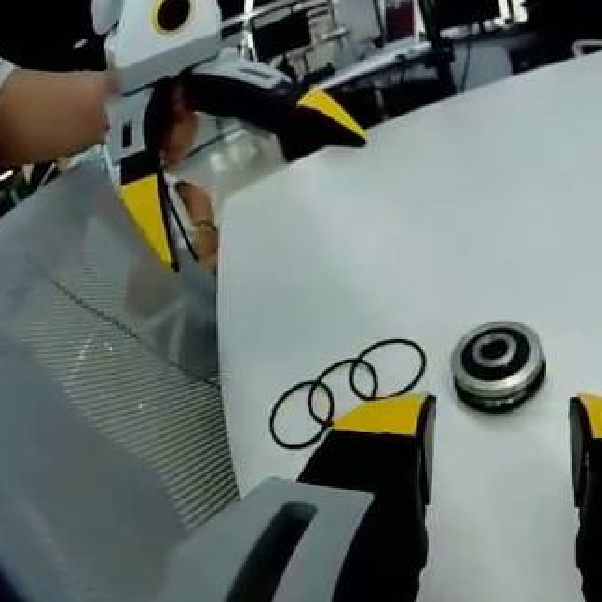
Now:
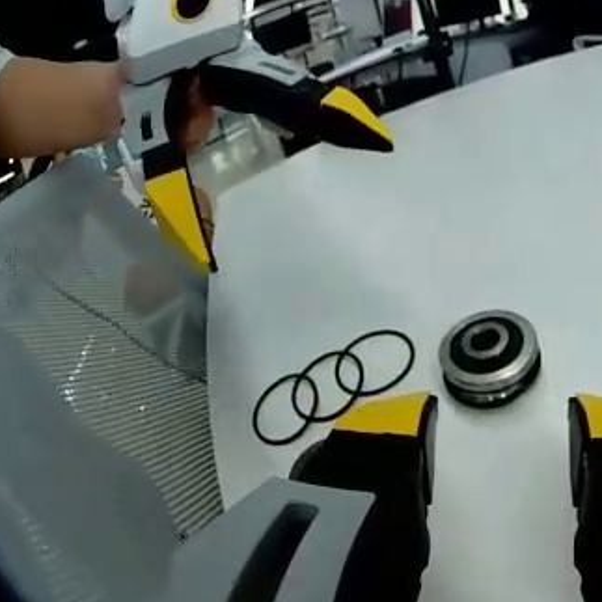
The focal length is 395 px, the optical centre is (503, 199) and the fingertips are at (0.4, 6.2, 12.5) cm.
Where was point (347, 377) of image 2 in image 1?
[361, 384]
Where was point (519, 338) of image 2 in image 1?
[526, 347]
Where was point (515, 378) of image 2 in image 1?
[522, 385]
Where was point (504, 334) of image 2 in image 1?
[512, 344]
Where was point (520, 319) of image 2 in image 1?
[527, 330]
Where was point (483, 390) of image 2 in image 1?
[492, 396]
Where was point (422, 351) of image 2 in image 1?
[433, 359]
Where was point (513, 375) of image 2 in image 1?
[520, 382]
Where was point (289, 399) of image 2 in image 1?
[305, 405]
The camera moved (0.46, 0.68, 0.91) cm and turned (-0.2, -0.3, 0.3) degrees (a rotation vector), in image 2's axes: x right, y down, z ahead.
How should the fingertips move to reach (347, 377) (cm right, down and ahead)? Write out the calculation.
Match in image 1: (361, 384)
Lens distortion: large, but it mostly cancels out here
Without the rotation = (361, 384) rotated by (0.2, 0.3, -0.3) degrees = (365, 383)
Parallax in x = 365 − 347 = 18 px
Pixels from centre = 365 − 503 = -138 px
Depth = (focal length × move right − pixels from centre × move ahead) ÷ parallax = (395 × 0.46 − (-138) × 0.91) ÷ 18 = (181.7 − (-125.58)) ÷ 18 = 307.28 ÷ 18 = 17.1 cm
Right of the camera ≈ -7.7 cm
Down from the camera ≈ 8.8 cm
From the fingertips = (right, down, depth) − fingertips = (-7.7, 8.8, 17.1) − (0.4, 6.2, 12.5) = (-8.1, 2.6, 4.6) cm
Between the fingers? no
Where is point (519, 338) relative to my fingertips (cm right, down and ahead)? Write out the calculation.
Match in image 1: (526, 347)
Lens distortion: small
Without the rotation = (526, 347) rotated by (0.2, 0.3, -0.3) degrees = (529, 345)
Parallax in x = 529 − 519 = 10 px
Pixels from centre = 529 − 503 = 26 px
Depth = (focal length × move right − pixels from centre × move ahead) ÷ parallax = (395 × 0.46 − 26 × 0.91) ÷ 10 = (181.7 − 23.66) ÷ 10 = 158.04 ÷ 10 = 15.8 cm
Right of the camera ≈ 0.7 cm
Down from the camera ≈ 5.8 cm
From the fingertips = (right, down, depth) − fingertips = (0.7, 5.8, 15.8) − (0.4, 6.2, 12.5) = (0.3, -0.4, 3.3) cm
Between the fingers? no
